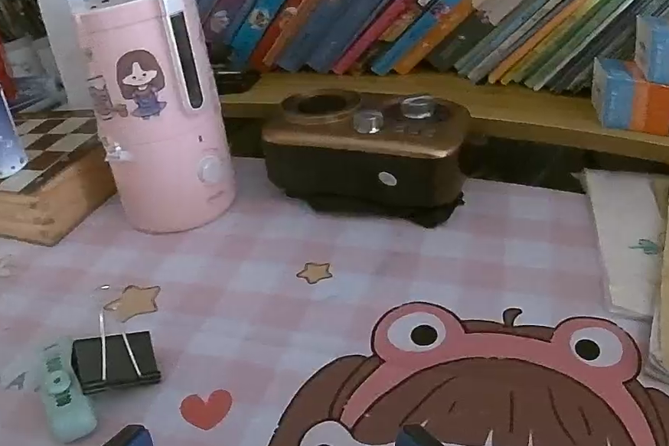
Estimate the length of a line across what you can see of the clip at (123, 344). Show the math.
Physical span ≈ 4.1 cm
Endpoints: (73, 353), (151, 339)
Span in the image = √((151 - 73)² + (353 - 339)²) = 79 px
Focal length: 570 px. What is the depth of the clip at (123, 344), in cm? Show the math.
Distance from the camera = focal length · physical span / span in the image = 570 · 4.1 / 79 = 29.6 cm
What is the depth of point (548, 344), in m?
0.26
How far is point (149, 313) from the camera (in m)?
0.33
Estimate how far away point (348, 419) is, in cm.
25.3
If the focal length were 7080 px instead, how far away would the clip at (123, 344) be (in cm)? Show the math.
Distance from the camera = focal length · physical span / span in the image = 7080 · 4.1 / 79 = 367.4 cm
